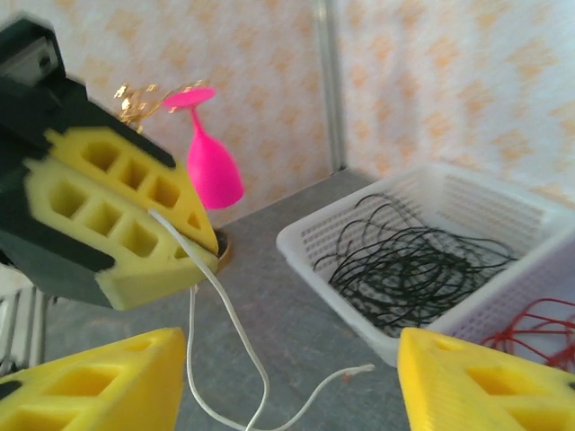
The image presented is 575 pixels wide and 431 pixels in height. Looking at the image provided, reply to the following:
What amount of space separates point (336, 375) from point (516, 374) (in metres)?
0.409

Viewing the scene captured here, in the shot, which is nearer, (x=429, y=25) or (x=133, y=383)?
(x=133, y=383)

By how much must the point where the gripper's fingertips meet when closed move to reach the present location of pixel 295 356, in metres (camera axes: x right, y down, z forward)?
(0.005, 0.158, 0.378)

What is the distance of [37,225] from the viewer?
0.096 m

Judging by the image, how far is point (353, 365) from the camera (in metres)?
0.447

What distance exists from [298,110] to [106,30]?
416mm

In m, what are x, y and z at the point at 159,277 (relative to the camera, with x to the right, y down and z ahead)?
(-0.043, 0.021, 0.115)

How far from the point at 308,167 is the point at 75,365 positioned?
33.99 inches

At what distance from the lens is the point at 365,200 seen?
58.9cm

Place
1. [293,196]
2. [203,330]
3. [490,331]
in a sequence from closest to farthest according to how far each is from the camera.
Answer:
[490,331] < [203,330] < [293,196]

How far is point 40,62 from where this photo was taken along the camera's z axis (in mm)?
127

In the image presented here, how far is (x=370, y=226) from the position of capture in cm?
60.4

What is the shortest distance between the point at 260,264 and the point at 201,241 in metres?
0.519

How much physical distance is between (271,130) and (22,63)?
71.3 cm

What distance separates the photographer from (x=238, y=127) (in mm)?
775

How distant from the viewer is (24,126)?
0.338ft

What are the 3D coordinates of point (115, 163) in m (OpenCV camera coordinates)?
(-0.059, -0.016, 0.117)

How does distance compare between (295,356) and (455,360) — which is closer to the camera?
(455,360)

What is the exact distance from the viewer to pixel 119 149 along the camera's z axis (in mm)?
120

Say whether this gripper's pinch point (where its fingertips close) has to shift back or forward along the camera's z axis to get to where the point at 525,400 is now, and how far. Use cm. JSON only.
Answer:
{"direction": "back", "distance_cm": 3.5}

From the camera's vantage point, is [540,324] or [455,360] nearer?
[455,360]

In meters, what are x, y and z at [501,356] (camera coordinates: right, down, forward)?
(0.044, 0.030, 0.073)

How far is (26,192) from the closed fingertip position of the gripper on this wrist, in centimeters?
8.5

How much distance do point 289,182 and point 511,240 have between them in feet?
1.695

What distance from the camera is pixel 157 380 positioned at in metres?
0.075

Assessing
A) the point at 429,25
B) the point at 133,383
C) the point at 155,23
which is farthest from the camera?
the point at 155,23

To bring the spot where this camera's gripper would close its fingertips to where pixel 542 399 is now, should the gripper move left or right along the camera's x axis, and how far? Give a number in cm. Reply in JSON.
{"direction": "right", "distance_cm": 4.2}
